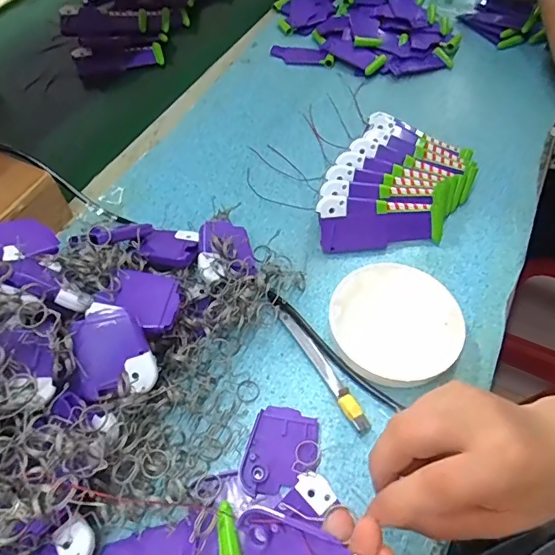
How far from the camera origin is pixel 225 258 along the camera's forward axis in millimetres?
402

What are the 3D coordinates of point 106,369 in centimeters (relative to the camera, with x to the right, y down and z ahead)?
(-12.0, 6.5, 32.3)

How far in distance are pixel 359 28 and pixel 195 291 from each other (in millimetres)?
455

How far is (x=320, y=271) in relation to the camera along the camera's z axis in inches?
17.02

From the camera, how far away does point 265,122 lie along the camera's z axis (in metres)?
0.554

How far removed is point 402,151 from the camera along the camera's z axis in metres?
0.473

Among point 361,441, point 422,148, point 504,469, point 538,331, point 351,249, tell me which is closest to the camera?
point 504,469

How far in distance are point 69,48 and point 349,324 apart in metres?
0.556

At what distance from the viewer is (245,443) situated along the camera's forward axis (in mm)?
343

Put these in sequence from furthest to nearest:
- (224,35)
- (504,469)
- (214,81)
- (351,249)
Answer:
1. (224,35)
2. (214,81)
3. (351,249)
4. (504,469)

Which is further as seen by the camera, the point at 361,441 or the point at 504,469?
the point at 361,441

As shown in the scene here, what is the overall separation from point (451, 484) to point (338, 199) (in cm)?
27.8

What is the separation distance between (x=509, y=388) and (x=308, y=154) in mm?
874

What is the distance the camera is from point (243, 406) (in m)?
0.361

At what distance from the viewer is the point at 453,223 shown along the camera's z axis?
0.469m

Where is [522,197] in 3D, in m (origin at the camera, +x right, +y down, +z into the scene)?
(0.260, -0.085, 0.487)

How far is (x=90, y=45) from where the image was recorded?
0.633 meters

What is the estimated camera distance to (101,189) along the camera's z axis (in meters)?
0.496

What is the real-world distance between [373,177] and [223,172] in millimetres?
165

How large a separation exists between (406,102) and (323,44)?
0.157 meters

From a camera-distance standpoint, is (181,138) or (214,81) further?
(214,81)

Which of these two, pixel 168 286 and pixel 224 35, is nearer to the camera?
pixel 168 286

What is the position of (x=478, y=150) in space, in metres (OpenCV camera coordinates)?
(0.229, -0.145, 0.523)
